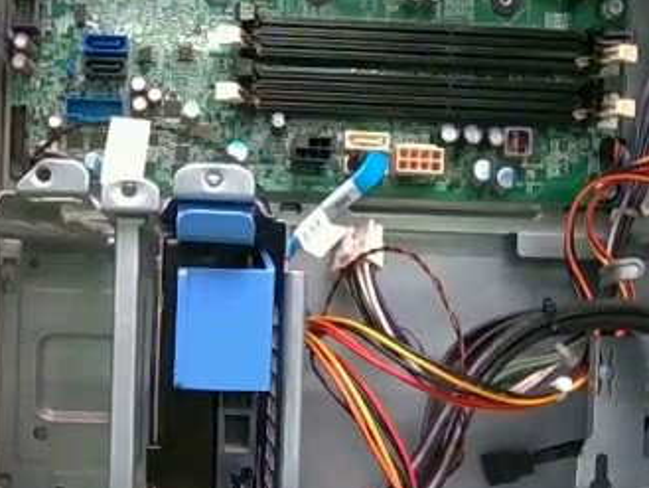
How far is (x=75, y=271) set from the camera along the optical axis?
1.011ft

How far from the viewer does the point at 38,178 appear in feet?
0.525

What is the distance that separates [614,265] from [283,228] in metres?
0.170

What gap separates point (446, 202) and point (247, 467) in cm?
18.2

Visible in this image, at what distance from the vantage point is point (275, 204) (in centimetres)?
31.9

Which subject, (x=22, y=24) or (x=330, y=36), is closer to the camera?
(x=22, y=24)

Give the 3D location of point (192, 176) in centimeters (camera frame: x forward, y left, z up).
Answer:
(16.3, 2.8, 1.4)

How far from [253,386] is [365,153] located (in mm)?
161

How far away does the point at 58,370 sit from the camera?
1.002 ft

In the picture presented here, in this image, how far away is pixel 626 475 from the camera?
0.934 ft

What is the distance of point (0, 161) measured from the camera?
0.950ft

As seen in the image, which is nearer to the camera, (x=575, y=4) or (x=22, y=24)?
(x=22, y=24)

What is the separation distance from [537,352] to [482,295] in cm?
3.1

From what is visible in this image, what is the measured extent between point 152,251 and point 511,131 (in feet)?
0.627

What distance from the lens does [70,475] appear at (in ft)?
0.995

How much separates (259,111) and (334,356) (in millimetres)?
103

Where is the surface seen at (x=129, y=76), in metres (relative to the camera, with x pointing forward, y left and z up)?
(0.301, 0.076, 0.065)

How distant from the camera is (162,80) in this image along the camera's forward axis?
30.3 cm

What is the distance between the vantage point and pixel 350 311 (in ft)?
1.051

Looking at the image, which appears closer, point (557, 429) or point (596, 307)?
point (596, 307)

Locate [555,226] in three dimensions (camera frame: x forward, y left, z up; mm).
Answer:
(336, -93, 7)

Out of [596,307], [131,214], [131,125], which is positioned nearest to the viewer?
[131,214]

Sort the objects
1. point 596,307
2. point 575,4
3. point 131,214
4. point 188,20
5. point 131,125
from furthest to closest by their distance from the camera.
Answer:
point 575,4
point 188,20
point 596,307
point 131,125
point 131,214
